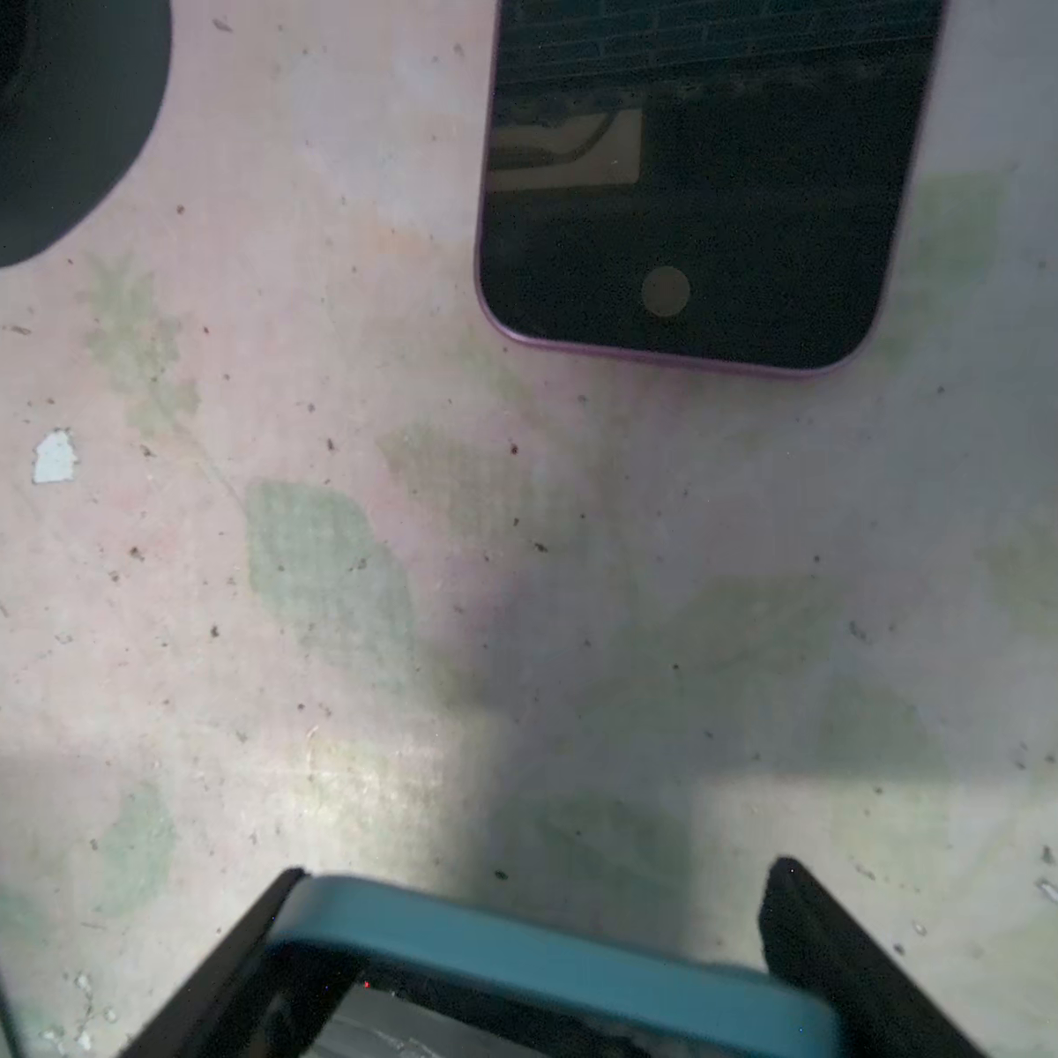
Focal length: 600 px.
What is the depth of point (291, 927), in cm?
6.5
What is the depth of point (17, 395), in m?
0.127
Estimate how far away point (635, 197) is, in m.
0.102
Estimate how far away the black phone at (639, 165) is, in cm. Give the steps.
Real size ≈ 7.0 cm
Edges: (486, 152), (903, 190)
Size in pixels = √((903 − 486)² + (190 − 152)²) = 419 px
Depth = focal length × real size / size in pixels = 600 × 7.0 / 419 = 10.0 cm
